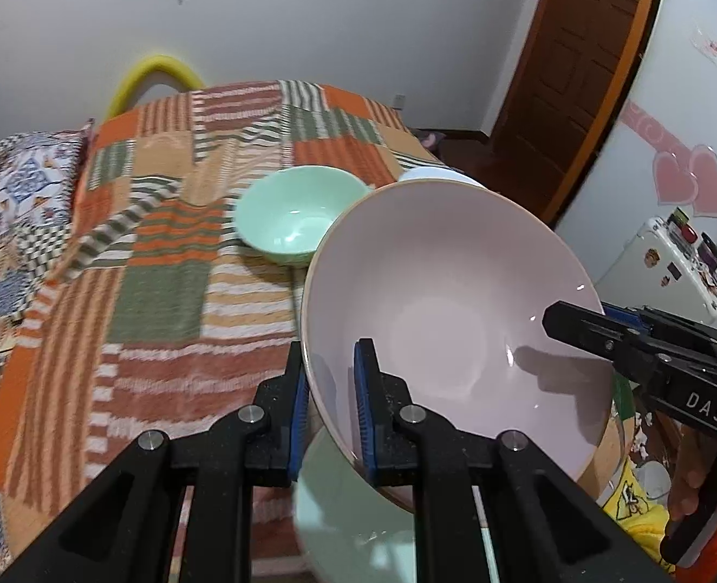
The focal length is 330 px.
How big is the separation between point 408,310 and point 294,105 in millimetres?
598

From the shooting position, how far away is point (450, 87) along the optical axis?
5.690 feet

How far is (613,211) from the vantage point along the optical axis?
39.87 inches

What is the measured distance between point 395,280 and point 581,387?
11.4 centimetres

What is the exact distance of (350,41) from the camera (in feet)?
4.07

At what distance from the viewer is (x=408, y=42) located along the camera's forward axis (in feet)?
4.46

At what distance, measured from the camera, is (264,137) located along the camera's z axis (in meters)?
0.53

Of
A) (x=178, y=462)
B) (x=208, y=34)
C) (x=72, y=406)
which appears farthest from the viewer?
(x=208, y=34)

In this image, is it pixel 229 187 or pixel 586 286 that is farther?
pixel 229 187

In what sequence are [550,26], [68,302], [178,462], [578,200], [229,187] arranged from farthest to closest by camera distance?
[550,26] → [578,200] → [229,187] → [68,302] → [178,462]

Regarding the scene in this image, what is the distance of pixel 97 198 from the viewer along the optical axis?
403 millimetres

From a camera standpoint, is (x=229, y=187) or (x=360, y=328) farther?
(x=229, y=187)

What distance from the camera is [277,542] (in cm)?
18.0

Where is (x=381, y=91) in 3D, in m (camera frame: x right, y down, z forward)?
(0.140, -1.065, 1.558)

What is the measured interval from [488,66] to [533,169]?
0.75 m

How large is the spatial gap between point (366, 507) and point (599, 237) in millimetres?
1394

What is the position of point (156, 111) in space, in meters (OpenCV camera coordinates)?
(-0.418, -0.371, 0.525)

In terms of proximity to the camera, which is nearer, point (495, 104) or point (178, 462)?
point (178, 462)

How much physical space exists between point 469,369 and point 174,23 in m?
1.44

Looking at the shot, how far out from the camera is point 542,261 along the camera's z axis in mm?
165

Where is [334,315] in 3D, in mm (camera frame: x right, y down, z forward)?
(-10, 10, 132)

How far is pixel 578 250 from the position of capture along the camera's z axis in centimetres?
123.5

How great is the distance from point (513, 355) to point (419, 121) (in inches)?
79.94
